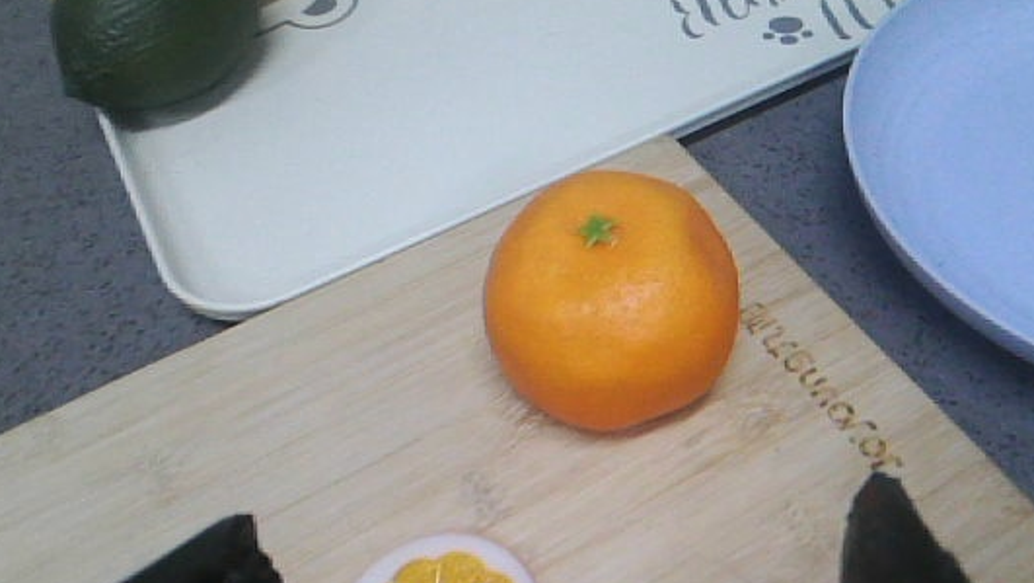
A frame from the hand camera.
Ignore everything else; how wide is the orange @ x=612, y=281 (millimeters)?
71
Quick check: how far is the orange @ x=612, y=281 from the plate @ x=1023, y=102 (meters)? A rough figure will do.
0.22
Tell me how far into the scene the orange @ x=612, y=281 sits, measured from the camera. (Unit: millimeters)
256
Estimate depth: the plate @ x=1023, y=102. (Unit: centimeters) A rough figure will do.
37
